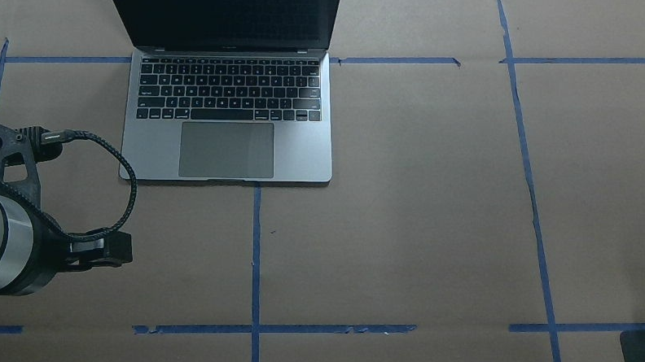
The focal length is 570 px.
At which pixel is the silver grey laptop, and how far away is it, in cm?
(230, 76), 87.7 cm
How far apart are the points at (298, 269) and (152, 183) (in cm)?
24.2
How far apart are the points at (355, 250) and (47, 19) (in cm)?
60.4
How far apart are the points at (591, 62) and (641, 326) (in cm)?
39.4
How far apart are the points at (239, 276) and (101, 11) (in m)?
0.48
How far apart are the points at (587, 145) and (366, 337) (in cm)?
44.1
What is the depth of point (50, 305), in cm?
76.3
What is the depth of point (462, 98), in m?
0.88
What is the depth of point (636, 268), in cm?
79.1
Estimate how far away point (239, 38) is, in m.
0.90
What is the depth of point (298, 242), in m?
0.80
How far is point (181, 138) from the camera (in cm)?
84.3
